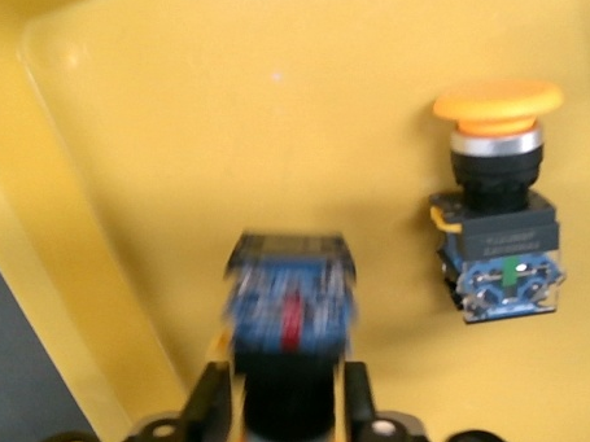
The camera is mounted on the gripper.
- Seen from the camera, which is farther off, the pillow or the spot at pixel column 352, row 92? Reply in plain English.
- This image doesn't seem to have a pillow in it.
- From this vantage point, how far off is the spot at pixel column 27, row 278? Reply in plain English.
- Along the camera's viewing axis, the spot at pixel column 27, row 278 is 16.4 centimetres out.
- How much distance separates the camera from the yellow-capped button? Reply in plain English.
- Measured from the camera, the yellow-capped button is 13.3 centimetres away.
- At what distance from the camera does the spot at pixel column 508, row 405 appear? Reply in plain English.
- From the look of it, the spot at pixel column 508, row 405 is 22.0 centimetres from the camera.
